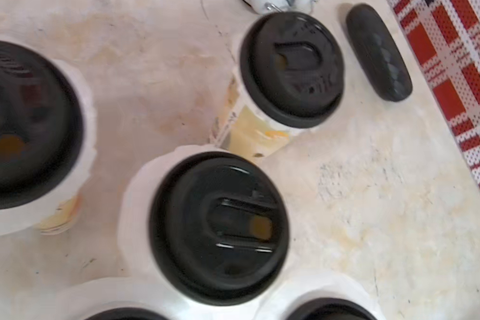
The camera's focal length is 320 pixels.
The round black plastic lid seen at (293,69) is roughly 0.081m across.
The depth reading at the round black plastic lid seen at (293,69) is 0.235m.
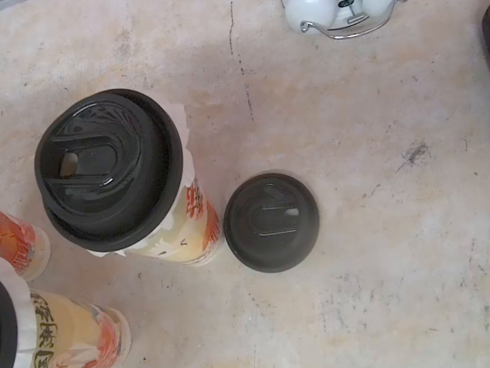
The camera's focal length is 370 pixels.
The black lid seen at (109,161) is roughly 0.082m across.
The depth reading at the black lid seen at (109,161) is 0.206m.
